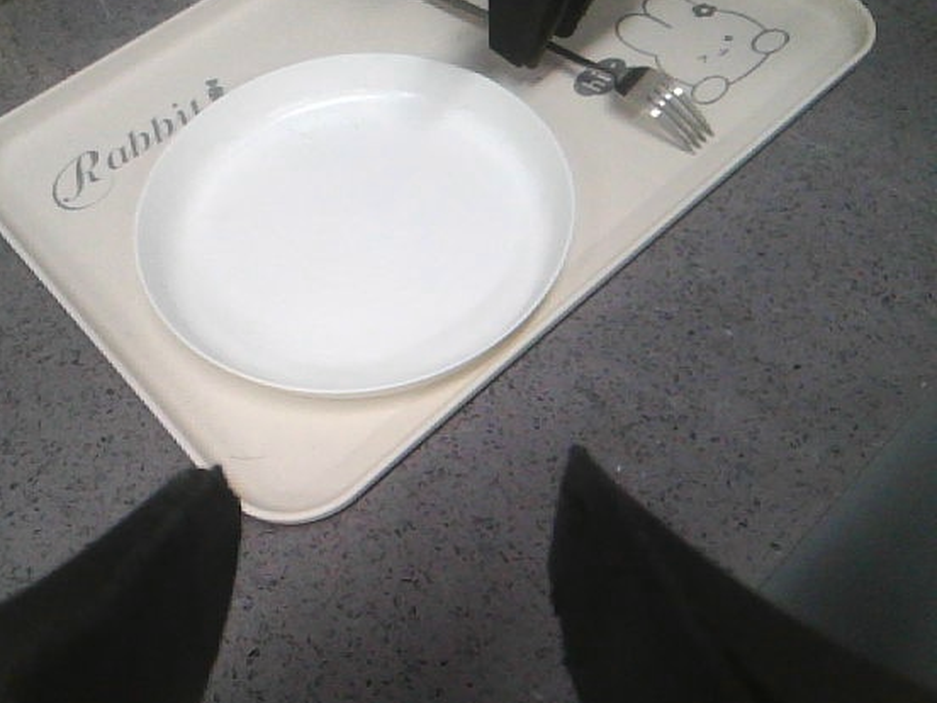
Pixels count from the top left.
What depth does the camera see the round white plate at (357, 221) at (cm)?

36.5 centimeters.

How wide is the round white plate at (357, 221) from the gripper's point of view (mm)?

roughly 182 millimeters

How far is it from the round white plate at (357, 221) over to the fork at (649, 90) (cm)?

It's about 14.7 centimeters.

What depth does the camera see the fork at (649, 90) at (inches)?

15.0 inches, roughly.

